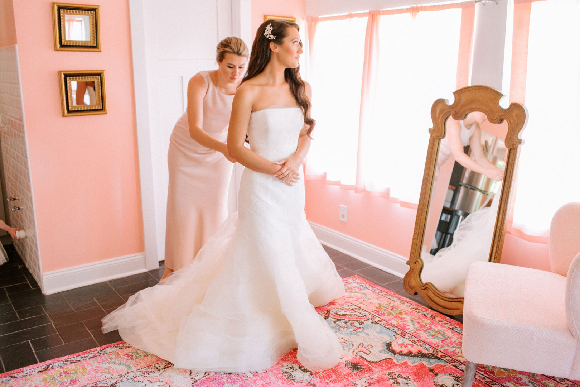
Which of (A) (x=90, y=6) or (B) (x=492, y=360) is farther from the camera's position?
(A) (x=90, y=6)

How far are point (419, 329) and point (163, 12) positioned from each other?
293 cm

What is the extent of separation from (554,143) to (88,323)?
2.96 m

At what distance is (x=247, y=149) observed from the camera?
253 centimetres

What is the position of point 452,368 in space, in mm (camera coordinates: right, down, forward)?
(843, 906, 2561)

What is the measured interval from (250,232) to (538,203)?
1672 mm

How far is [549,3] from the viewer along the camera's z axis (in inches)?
105

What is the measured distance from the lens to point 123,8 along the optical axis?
3.49 meters

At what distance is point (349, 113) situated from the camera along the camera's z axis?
411cm

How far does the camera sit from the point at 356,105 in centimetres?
405

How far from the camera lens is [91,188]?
3.57 metres

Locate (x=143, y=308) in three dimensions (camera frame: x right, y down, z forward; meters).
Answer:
(-0.87, 0.68, 2.94)

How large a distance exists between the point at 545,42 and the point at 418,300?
5.83 feet

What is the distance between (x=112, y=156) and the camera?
11.9 feet

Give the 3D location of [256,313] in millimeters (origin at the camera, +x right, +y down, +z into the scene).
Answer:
(-174, 628, 2586)

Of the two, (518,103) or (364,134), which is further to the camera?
(364,134)

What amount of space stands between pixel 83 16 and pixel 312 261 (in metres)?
2.25

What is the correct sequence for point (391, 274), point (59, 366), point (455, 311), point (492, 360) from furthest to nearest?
1. point (391, 274)
2. point (455, 311)
3. point (59, 366)
4. point (492, 360)

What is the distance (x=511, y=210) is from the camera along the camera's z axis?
3.00 metres

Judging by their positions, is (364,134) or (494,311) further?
(364,134)

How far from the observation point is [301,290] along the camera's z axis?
263 cm

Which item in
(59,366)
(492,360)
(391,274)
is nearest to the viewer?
(492,360)

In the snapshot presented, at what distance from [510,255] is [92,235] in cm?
290
